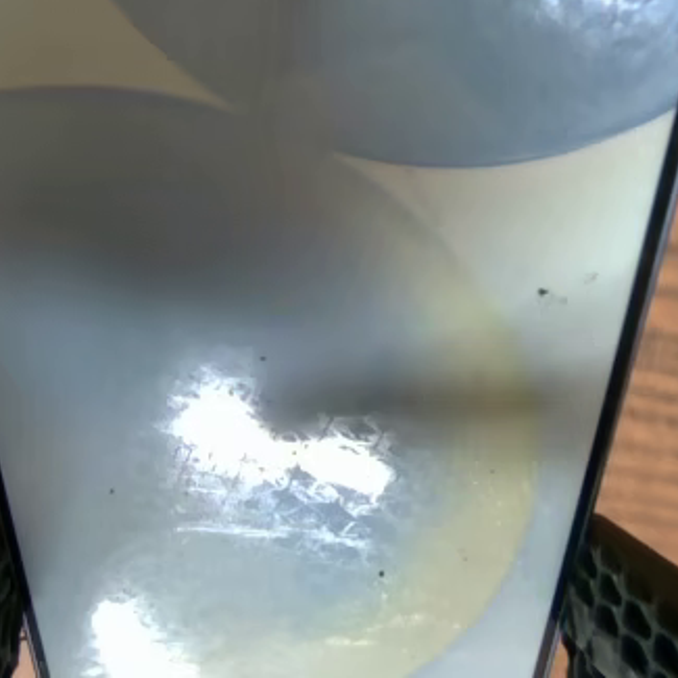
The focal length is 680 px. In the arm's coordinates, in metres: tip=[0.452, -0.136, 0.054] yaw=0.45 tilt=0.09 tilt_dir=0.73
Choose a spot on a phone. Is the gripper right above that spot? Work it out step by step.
Phone: at (297, 144)
Spot straight below the gripper: (295, 543)
Gap right in the picture ≈ 0.000 m
Gap up in the picture ≈ 0.058 m
Picture right, in the arm's axes = (cos(yaw), sin(yaw)) = (cos(0.45), sin(0.45)) = (0.900, 0.435)
Picture up, in the arm's axes = (-sin(yaw), cos(yaw)) = (-0.435, 0.900)
Move = gap right * picture right + gap up * picture up = 0.000 * (0.900, 0.435) + 0.058 * (-0.435, 0.900) = (-0.025, 0.052) m
Goal = tip + move = (0.452, -0.136) + (-0.025, 0.052) = (0.427, -0.084) m
Distance to move = sqrt((-0.025)^2 + 0.052^2) = 0.058 m
Lined up (within 0.02 m)? 0.058 >= 0.02, so no
